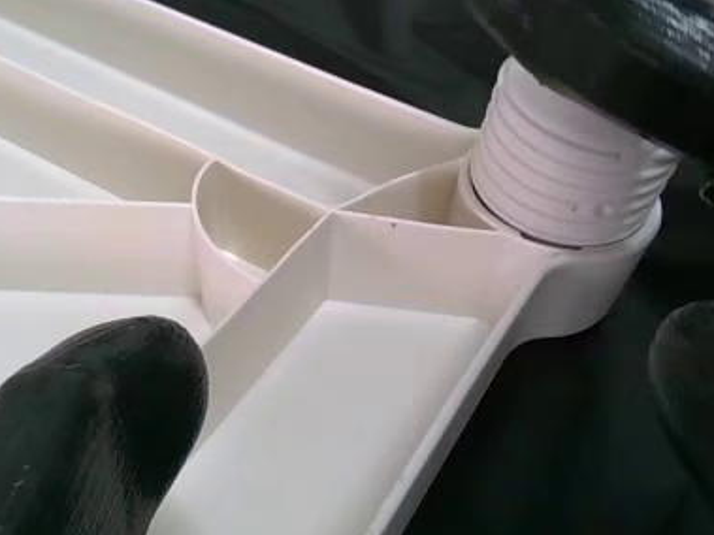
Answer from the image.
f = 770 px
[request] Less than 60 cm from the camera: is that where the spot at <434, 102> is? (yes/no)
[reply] Yes
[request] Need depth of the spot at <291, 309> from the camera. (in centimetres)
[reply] Approximately 17.1 cm
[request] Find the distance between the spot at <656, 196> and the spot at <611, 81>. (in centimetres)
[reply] Approximately 5.3 cm
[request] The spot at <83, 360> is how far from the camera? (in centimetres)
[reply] Approximately 7.8 cm
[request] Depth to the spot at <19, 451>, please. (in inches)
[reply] Approximately 2.5 in
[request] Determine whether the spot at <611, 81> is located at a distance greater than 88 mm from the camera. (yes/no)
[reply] Yes
